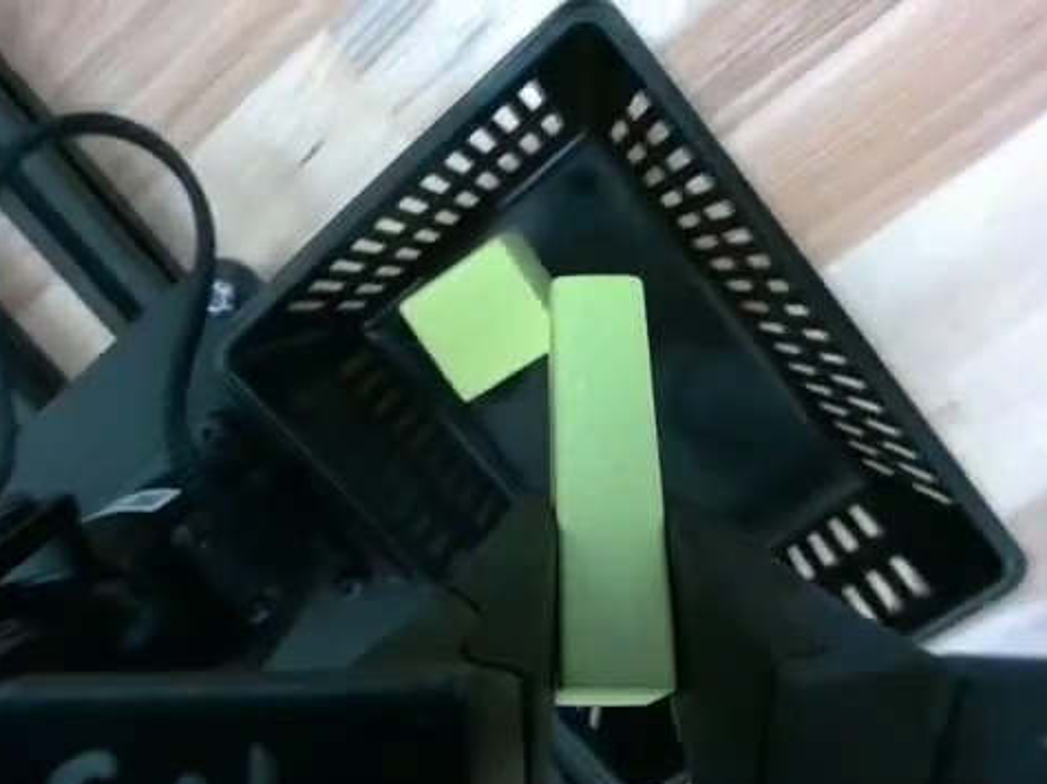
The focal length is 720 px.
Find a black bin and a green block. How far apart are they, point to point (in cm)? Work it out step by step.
Black bin: at (575, 157), depth ≈ 19.0 cm
Green block: at (476, 312), depth ≈ 17.9 cm
Difference in the image plane ≈ 4.9 cm
Depth difference = 19.0 - 17.9 = 1.1 cm
Distance = √(difference in the image plane² + depth difference²) = √(4.9² + 1.1²) = 5.0 cm
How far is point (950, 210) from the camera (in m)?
0.187
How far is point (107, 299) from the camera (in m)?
0.192
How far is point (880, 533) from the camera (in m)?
0.195
